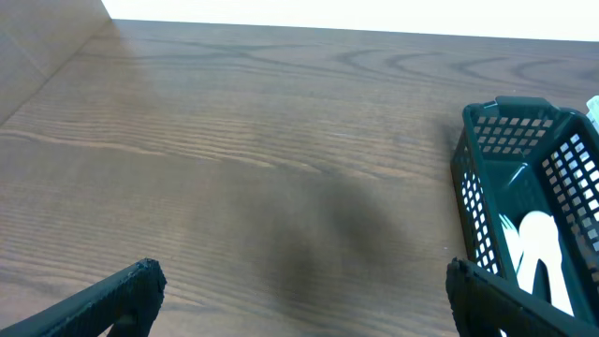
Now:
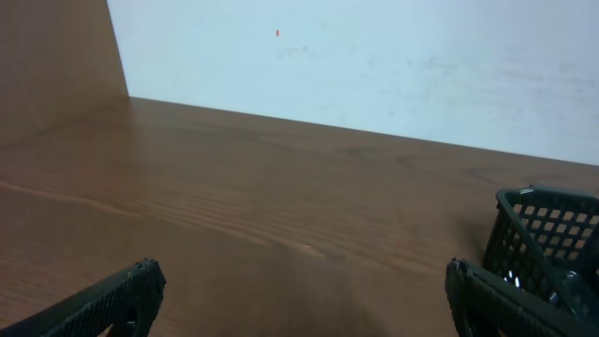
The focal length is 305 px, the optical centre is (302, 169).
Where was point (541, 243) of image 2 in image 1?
[501, 145]
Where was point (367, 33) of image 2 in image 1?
out of view
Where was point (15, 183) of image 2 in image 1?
[49, 136]
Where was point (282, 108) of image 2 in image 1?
[269, 13]
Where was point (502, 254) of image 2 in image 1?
[462, 160]
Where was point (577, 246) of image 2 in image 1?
[531, 144]
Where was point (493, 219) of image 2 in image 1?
hidden
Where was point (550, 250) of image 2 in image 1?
[509, 148]
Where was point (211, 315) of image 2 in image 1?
[238, 228]
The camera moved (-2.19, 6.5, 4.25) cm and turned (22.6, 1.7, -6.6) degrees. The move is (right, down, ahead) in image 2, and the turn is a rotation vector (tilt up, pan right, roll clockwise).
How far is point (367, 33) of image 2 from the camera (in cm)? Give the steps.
In image 1: out of view, so can't triangulate
Depth ≈ 52.2 cm
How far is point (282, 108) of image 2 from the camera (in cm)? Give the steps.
In image 1: (269, 13)
Lens distortion: small
With the camera's turn undone = (269, 13) rotated by (-22.6, -1.7, 6.6) degrees = (274, 142)
Shift in y = 142 − 108 = 34 px
Pixels from centre = 142 − 169 = -27 px
Depth = (focal length × move down − pixels from centre × move ahead) / shift = (305 × 6.5 − (-27) × 4.25) / 34 = (1982.5 − (-114.75)) / 34 = 2097.25 / 34 = 61.7 cm
